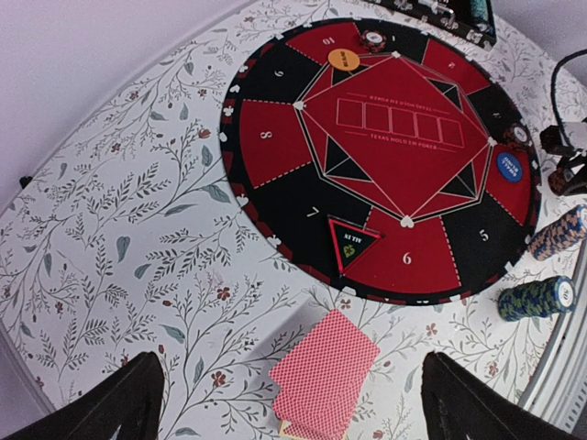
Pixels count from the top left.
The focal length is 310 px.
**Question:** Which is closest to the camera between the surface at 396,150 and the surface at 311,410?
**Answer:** the surface at 311,410

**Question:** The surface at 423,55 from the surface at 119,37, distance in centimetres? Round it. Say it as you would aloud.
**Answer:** forty-eight centimetres

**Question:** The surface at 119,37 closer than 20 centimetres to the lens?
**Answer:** no

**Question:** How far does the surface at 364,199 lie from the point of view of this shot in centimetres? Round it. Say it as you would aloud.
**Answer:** thirty-five centimetres

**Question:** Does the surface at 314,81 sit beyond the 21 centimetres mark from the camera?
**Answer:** yes

